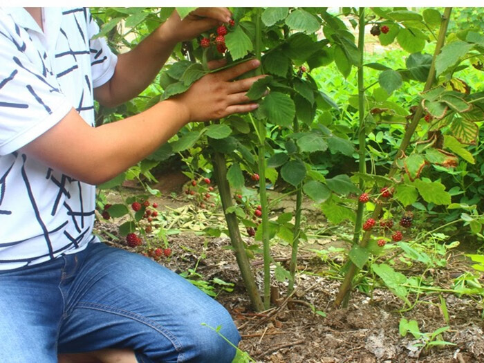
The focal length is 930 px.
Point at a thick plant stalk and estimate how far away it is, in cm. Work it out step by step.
Location: (398, 155)
Edges: (338, 306), (450, 7)
Size in pixels = √((450 - 338)² + (306 - 7)²) = 319 px
Actual size ≈ 72.0 cm
Depth = focal length × actual size / size in pixels = 930 × 72.0 / 319 = 209.9 cm
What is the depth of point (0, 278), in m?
1.875
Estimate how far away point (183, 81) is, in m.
2.025
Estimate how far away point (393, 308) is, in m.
2.383
